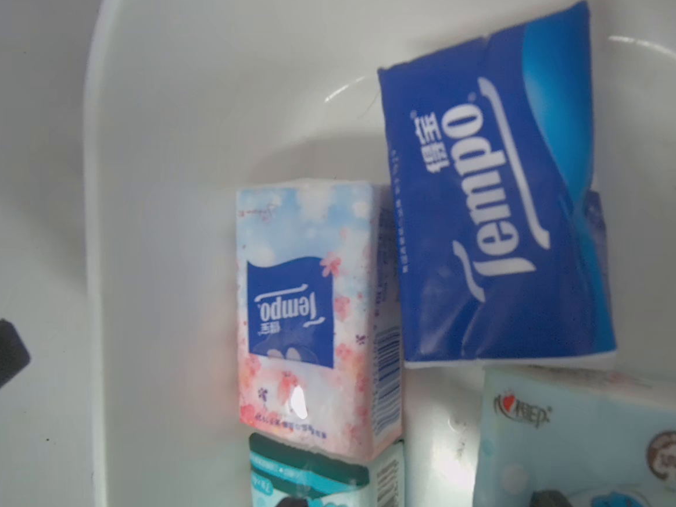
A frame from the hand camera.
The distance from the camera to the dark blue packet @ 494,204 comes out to 8.4 cm.
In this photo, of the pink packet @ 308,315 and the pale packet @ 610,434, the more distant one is the pink packet.
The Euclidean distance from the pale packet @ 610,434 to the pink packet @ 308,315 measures 7.7 cm.
